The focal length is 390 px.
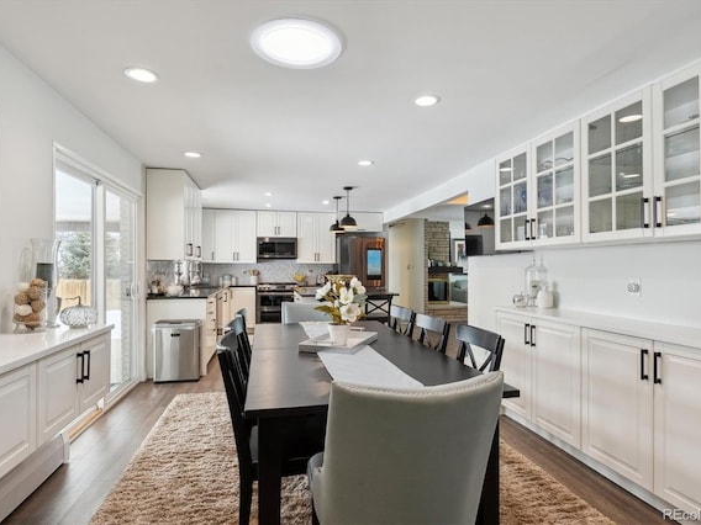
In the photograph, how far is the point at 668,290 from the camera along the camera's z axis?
7.94ft

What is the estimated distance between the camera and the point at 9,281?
81.9 inches

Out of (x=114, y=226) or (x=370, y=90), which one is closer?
(x=370, y=90)

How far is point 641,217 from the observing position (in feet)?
7.40

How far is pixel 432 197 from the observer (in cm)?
558

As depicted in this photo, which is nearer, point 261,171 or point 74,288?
point 74,288

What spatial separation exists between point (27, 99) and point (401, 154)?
9.42 ft

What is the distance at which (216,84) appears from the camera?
2378mm

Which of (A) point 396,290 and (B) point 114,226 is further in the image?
(A) point 396,290

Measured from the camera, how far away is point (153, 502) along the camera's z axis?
209cm

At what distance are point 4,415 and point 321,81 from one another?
2.21 meters

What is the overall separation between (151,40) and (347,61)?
0.98m

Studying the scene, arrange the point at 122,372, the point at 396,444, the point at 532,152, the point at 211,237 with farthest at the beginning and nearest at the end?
the point at 211,237
the point at 122,372
the point at 532,152
the point at 396,444

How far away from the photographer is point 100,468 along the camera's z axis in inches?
97.0

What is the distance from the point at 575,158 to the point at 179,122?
294cm

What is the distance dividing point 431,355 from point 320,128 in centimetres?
199

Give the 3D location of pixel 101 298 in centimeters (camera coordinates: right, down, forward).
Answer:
(-220, 32, 344)

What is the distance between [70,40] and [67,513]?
7.90 feet

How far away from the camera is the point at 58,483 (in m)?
2.30

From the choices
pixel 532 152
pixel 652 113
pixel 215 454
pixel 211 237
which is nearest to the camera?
pixel 652 113

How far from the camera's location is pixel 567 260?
10.6 ft

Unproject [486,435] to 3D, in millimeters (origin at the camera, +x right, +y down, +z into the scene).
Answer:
(402, 511, 1153)

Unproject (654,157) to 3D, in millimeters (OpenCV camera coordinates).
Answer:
(1696, -588, 2188)
